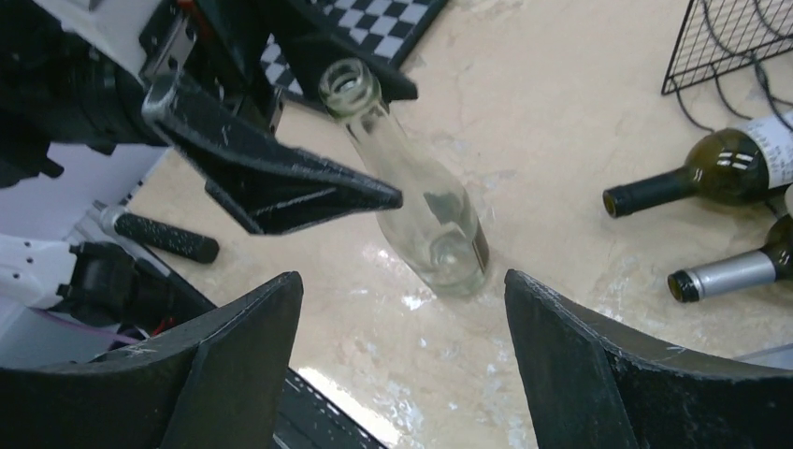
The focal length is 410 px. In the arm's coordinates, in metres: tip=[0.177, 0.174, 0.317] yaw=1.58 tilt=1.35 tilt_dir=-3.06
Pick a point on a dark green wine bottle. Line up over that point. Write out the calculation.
Dark green wine bottle: pixel (758, 267)
Where the gripper would land: (501, 403)
Error right in the image ~ 0.224 m
Error up in the image ~ 0.085 m
Image right, in the arm's axes = (cos(yaw), sin(yaw)) = (cos(1.58), sin(1.58)) = (-0.009, 1.000)
Image up, in the arm's axes = (-sin(yaw), cos(yaw)) = (-1.000, -0.009)
Move = error right * image right + error up * image up = 0.224 * (-0.009, 1.000) + 0.085 * (-1.000, -0.009) = (-0.087, 0.223) m
Target = tip + move = (0.177, 0.174) + (-0.087, 0.223) = (0.090, 0.397) m
Distance to move = sqrt((-0.087)**2 + 0.223**2) = 0.239 m
Lined up already (within 0.02 m)? 0.239 >= 0.02, so no
